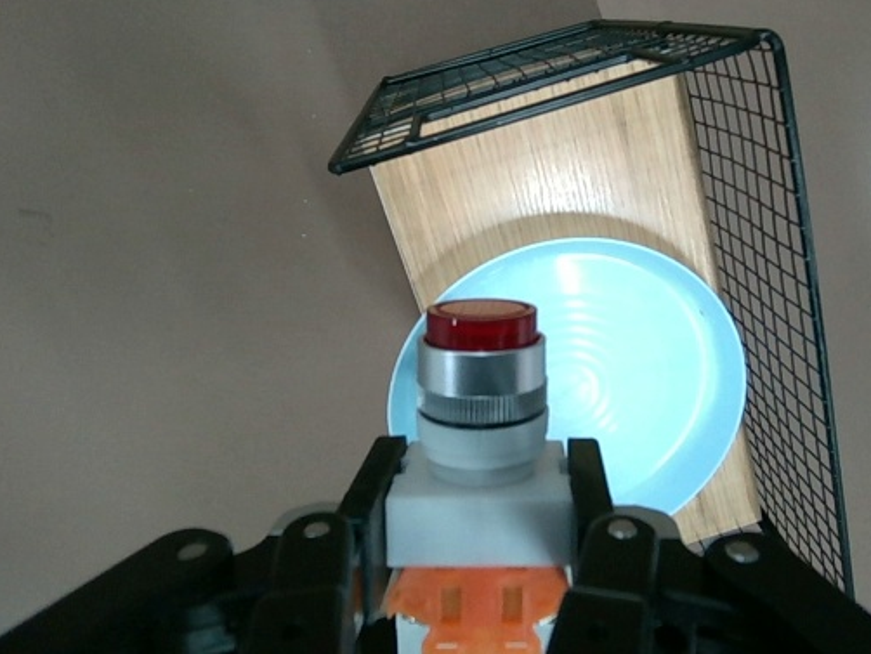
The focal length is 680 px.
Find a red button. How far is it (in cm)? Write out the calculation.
Location: (471, 323)
Opposite edges: (427, 325), (537, 325)
Apparent size = 537 - 427 = 110 px
Real size ≈ 2.3 cm
Distance from the camera = focal length × real size / apparent size = 680 × 2.3 / 110 = 14.2 cm
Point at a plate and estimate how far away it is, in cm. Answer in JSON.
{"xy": [644, 349], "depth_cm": 35.6}
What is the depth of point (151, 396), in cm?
50.1
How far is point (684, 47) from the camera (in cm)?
27.7
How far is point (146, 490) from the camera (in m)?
0.525
